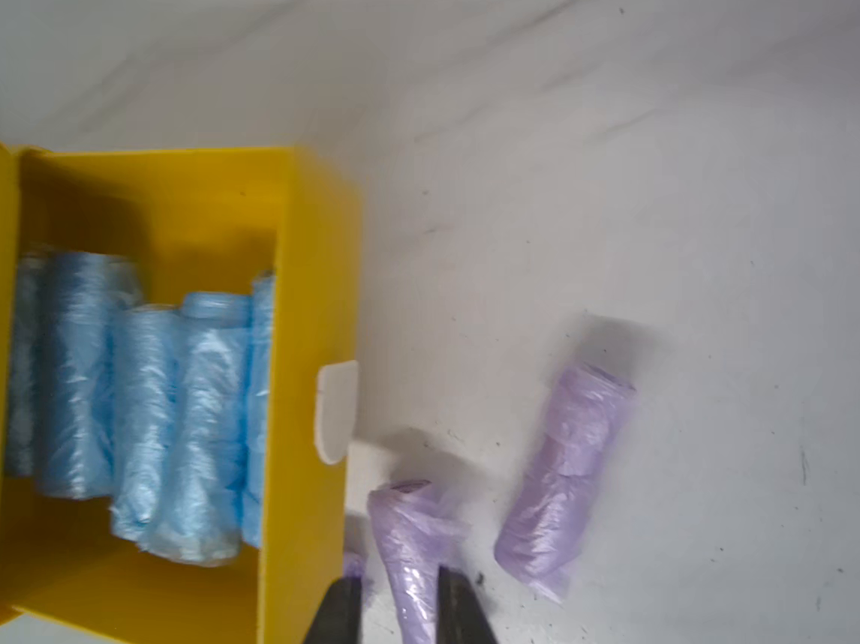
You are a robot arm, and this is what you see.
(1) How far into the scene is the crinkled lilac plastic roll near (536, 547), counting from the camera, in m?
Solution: about 0.25 m
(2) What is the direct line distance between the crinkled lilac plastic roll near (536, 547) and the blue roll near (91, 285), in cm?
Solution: about 24 cm
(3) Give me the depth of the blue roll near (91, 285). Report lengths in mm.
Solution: about 236 mm
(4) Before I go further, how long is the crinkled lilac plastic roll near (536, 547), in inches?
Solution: about 4 in
